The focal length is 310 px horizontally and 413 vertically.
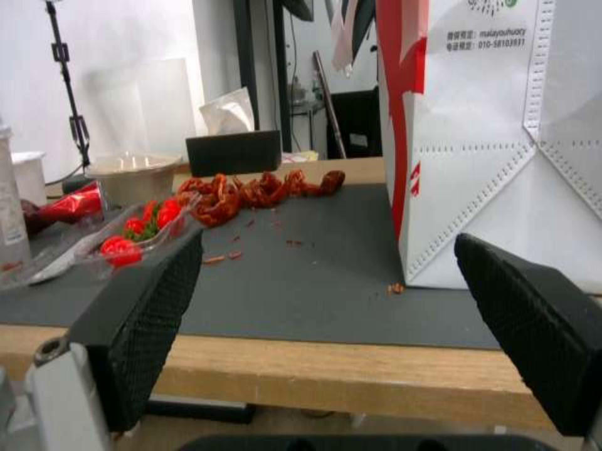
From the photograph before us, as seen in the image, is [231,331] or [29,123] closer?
[231,331]

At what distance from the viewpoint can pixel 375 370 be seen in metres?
0.213

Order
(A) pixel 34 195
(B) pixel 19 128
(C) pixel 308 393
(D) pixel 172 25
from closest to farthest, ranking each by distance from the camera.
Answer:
(C) pixel 308 393 → (A) pixel 34 195 → (D) pixel 172 25 → (B) pixel 19 128

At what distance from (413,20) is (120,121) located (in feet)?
3.012

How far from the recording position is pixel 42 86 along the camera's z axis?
2.951 ft

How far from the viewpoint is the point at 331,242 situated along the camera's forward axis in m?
0.392

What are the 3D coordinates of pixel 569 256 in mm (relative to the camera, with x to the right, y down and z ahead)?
(225, 19, 254)

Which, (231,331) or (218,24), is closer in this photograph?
(231,331)

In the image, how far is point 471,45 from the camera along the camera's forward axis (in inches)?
9.15

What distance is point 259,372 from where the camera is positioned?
0.222m

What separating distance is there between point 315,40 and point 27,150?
2.166 m

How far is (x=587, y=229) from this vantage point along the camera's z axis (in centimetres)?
24.6

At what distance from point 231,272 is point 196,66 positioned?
63.5 cm

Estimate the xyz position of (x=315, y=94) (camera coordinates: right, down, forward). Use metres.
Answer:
(0.119, -0.876, 2.699)

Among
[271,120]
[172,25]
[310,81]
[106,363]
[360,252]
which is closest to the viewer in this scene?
[106,363]

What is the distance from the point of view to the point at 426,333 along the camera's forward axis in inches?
9.38

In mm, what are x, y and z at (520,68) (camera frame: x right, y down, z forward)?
(168, -91, 231)

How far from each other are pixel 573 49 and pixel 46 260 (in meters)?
0.600

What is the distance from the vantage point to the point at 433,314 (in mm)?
256

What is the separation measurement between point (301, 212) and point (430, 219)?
0.835 ft

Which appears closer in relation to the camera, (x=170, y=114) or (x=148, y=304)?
(x=148, y=304)

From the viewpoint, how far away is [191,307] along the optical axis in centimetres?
29.7

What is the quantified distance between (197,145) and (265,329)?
0.603 meters
